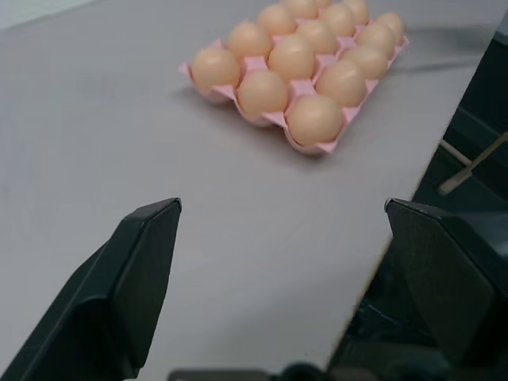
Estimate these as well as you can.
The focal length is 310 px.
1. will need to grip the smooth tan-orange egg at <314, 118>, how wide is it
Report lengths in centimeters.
3.9 cm.
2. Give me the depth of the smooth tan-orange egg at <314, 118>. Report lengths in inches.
8.6 in.
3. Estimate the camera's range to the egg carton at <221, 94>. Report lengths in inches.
9.4 in.
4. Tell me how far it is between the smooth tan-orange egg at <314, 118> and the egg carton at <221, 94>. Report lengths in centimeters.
7.5 cm.
